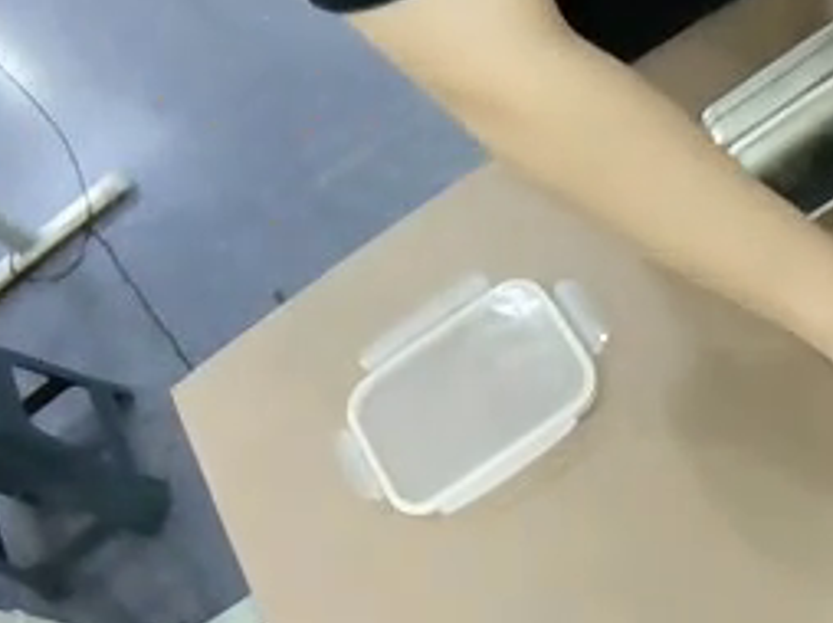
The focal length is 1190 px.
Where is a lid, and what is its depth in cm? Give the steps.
Pixel: (483, 381)
Endpoints: (355, 474), (587, 308)
Span in the image = sqrt((587 - 355)^2 + (474 - 308)^2) = 285 px
Physical span: about 22.2 cm
Distance = focal length * physical span / span in the image = 1190 * 22.2 / 285 = 92.7 cm
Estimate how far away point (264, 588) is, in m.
0.914
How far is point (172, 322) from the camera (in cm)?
219.1
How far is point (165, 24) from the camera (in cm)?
252.7
